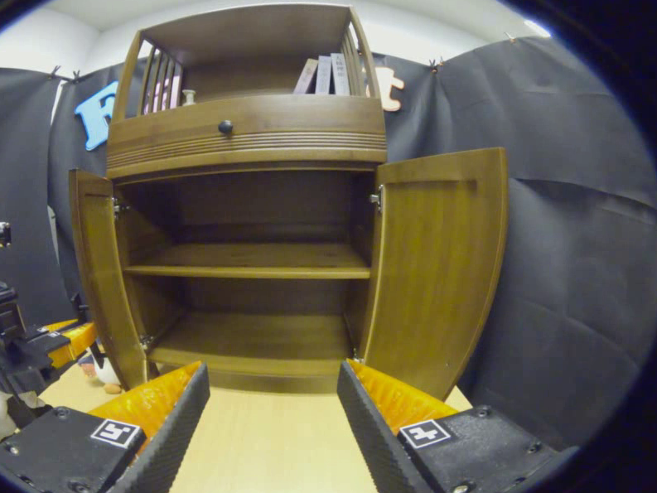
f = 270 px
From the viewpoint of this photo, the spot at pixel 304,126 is 43 centimetres away.
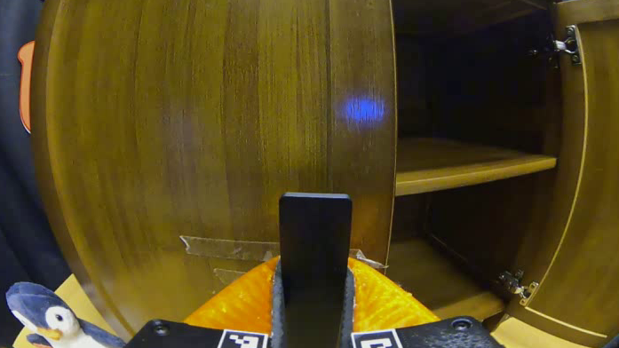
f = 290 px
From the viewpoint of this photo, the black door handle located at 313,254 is 12 centimetres away.
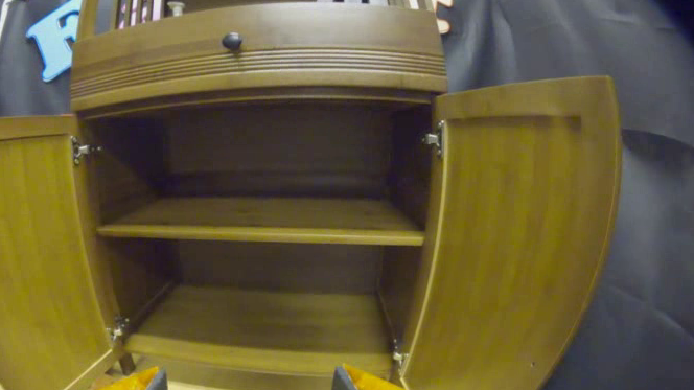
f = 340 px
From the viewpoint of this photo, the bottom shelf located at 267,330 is 63 centimetres away.
